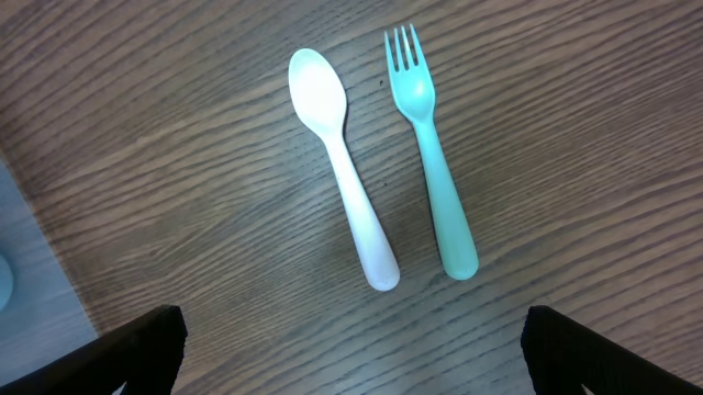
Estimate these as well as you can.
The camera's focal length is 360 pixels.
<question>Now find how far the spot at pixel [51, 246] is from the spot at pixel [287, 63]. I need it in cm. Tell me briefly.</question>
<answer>Between the spot at pixel [287, 63] and the spot at pixel [51, 246], the distance is 21.4cm.</answer>
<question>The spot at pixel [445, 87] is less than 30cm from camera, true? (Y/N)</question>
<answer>Y</answer>
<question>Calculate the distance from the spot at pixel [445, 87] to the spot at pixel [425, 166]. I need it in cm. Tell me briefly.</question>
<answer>The distance separating the spot at pixel [445, 87] and the spot at pixel [425, 166] is roughly 5.1cm.</answer>
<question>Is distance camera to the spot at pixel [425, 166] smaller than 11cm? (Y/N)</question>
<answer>N</answer>
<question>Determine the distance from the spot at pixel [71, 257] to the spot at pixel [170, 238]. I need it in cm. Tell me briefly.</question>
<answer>Going straight from the spot at pixel [71, 257] to the spot at pixel [170, 238] covers 7.7cm.</answer>
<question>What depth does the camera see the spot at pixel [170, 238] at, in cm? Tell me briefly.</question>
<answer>Along the camera's viewing axis, the spot at pixel [170, 238] is 24.6cm out.</answer>
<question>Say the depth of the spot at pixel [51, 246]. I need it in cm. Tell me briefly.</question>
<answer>In camera coordinates, the spot at pixel [51, 246] has a depth of 25.3cm.</answer>
